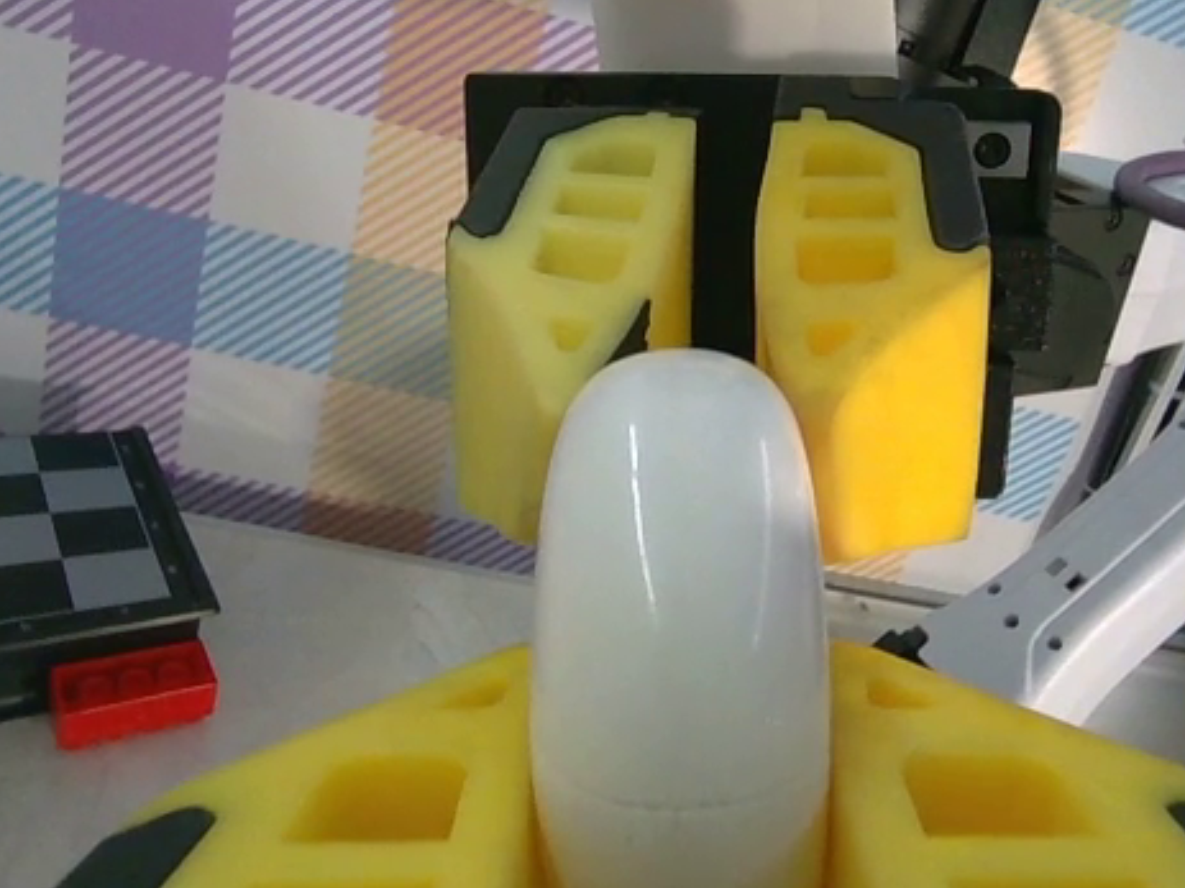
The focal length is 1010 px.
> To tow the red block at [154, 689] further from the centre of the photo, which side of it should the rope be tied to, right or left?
Left
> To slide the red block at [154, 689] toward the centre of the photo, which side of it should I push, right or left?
Left
